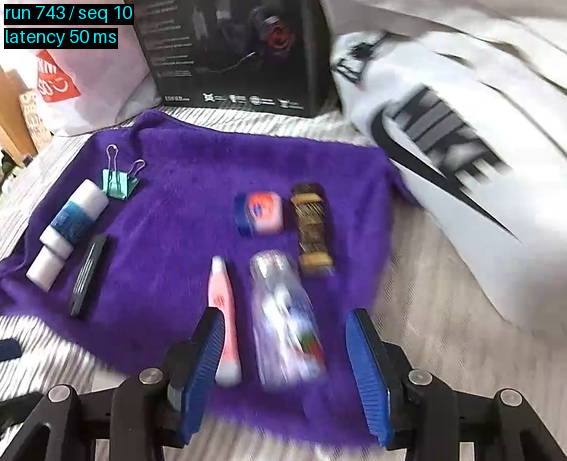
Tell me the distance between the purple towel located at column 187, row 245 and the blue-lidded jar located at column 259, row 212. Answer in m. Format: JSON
{"answer_m": 0.067}
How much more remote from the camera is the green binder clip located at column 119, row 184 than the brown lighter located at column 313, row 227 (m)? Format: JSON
{"answer_m": 0.054}
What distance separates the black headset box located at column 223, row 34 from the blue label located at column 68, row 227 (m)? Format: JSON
{"answer_m": 0.241}
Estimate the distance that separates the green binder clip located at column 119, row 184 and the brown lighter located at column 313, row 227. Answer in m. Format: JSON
{"answer_m": 0.199}
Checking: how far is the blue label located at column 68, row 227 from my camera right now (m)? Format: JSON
{"answer_m": 0.245}
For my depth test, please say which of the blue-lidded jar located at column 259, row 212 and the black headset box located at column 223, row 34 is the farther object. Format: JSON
{"answer": "black headset box"}
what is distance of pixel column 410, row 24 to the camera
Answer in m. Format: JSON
{"answer_m": 0.187}
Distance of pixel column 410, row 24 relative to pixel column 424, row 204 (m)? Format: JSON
{"answer_m": 0.139}
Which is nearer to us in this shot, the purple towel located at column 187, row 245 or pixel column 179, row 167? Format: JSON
{"answer": "purple towel located at column 187, row 245"}
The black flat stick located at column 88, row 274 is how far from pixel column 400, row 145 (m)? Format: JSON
{"answer_m": 0.271}
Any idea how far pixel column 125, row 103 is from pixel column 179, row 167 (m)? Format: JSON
{"answer_m": 0.163}
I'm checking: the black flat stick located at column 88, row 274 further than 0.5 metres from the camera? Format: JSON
{"answer": false}
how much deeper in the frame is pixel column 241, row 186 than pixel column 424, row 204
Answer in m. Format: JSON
{"answer_m": 0.058}
